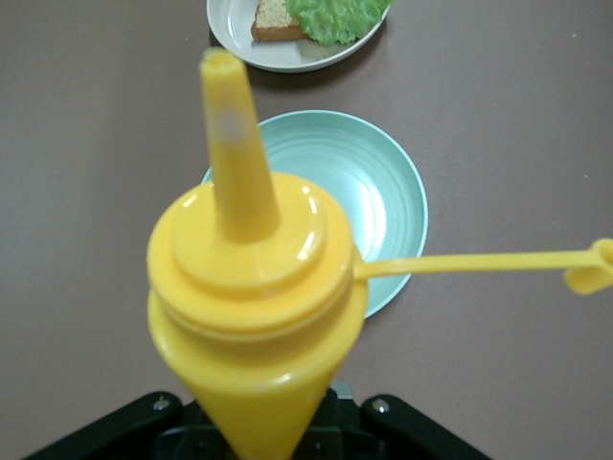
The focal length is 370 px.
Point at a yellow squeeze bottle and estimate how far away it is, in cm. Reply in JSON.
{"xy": [259, 299], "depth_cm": 6.4}
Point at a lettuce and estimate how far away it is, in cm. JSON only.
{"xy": [330, 21], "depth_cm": 36.8}
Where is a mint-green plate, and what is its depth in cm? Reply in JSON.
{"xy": [332, 149], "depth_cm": 34.4}
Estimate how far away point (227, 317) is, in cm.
6.3
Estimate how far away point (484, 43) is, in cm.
37.3
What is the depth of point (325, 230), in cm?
7.2
